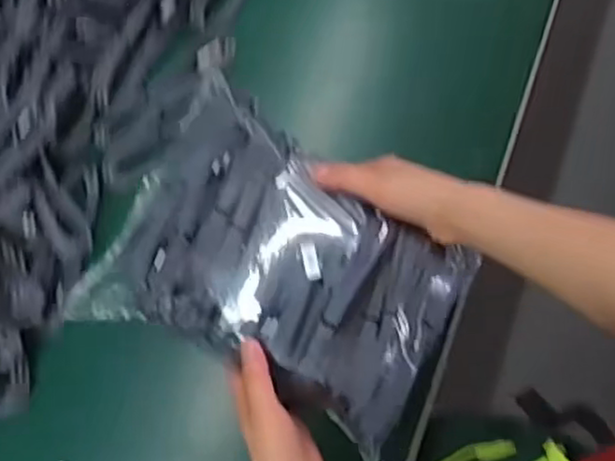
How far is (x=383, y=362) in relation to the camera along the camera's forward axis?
51.6cm

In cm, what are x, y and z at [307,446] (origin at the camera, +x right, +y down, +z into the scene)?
(0.0, 15.6, 49.7)

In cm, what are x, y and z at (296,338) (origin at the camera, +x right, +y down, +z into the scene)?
(-0.8, 8.2, 52.4)

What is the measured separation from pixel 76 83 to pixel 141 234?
20.9 centimetres

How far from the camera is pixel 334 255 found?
1.722 ft

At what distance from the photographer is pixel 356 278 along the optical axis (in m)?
0.522

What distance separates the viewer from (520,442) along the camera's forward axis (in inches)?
25.41

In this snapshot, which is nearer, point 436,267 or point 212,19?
point 436,267

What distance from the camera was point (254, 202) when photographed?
528 mm

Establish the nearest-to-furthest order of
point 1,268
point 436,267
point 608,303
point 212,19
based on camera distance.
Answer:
1. point 608,303
2. point 436,267
3. point 1,268
4. point 212,19

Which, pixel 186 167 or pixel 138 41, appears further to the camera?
pixel 138 41

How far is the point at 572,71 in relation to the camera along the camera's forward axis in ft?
5.318

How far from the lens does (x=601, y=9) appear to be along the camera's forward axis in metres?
1.569

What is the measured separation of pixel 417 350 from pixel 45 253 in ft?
1.172

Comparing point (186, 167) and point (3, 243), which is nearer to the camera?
point (186, 167)

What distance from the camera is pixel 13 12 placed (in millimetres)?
649

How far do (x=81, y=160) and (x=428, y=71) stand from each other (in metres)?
1.211

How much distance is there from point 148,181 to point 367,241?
20.3cm

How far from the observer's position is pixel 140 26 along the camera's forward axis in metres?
0.697

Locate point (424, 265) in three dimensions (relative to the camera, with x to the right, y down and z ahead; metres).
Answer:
(0.087, 0.026, 0.516)

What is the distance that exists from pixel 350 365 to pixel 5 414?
0.324 m

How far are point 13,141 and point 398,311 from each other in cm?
36.1

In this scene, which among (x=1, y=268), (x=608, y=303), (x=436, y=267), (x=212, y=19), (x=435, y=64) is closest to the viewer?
(x=608, y=303)
